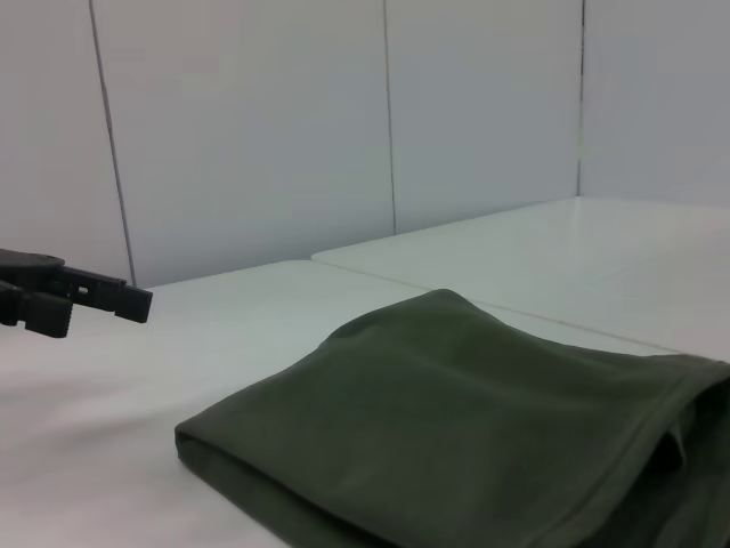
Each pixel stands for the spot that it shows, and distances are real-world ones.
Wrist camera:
[INFO] distance from the spot at x=614, y=262 to the spot at x=229, y=416: 527 mm
[INFO] the spot at x=252, y=333 depth (from camera): 624 mm
[INFO] closer: the spot at x=410, y=88 or the spot at x=104, y=355: The spot at x=104, y=355
[INFO] range to the spot at x=683, y=444: 367 mm
[INFO] the spot at x=493, y=55 depth (from camera): 1091 mm
[INFO] the spot at x=229, y=416 depth value: 444 mm
